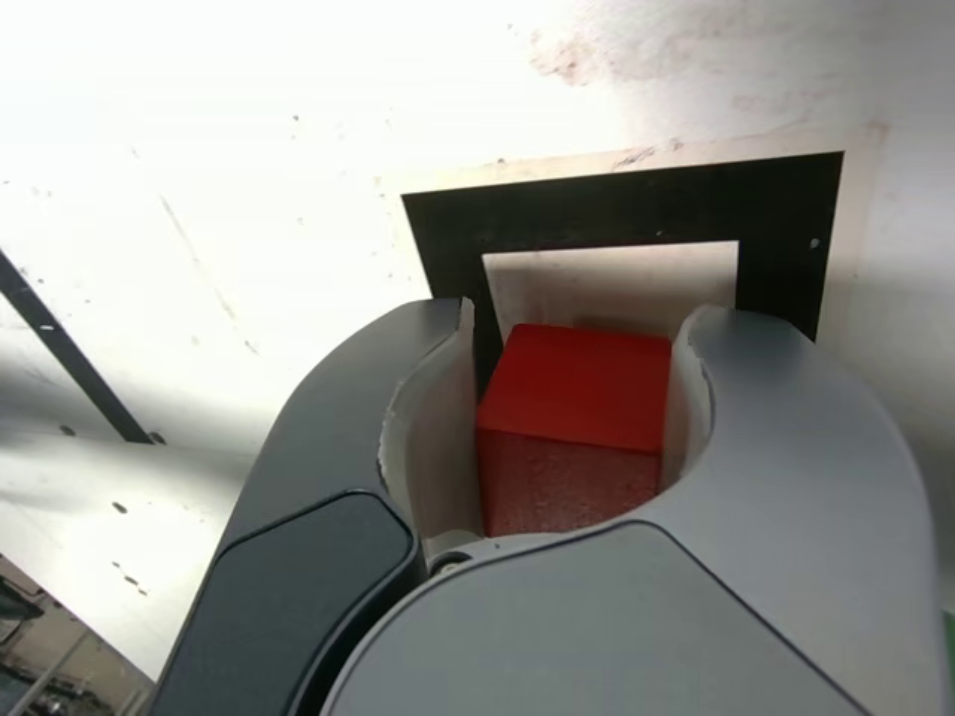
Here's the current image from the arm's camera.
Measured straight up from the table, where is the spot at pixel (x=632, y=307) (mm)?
0

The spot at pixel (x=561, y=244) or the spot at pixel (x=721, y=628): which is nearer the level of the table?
spot at pixel (x=561, y=244)

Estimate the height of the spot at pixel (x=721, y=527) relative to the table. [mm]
86

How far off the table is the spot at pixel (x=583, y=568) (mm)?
95

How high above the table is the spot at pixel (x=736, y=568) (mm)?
91

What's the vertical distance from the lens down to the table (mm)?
127

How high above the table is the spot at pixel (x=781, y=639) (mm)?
98

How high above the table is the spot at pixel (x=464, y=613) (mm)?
103

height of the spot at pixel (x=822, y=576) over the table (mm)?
90

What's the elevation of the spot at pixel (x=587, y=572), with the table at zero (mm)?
95

